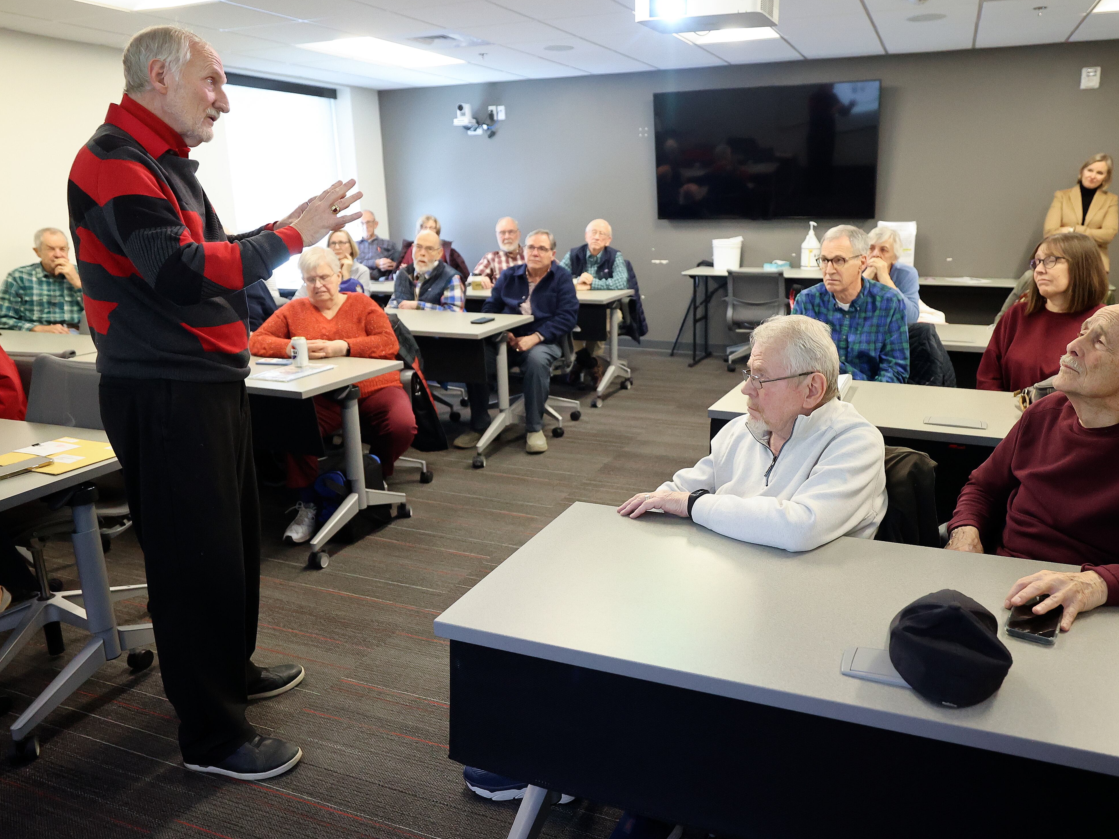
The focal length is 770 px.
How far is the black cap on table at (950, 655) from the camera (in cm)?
104.1
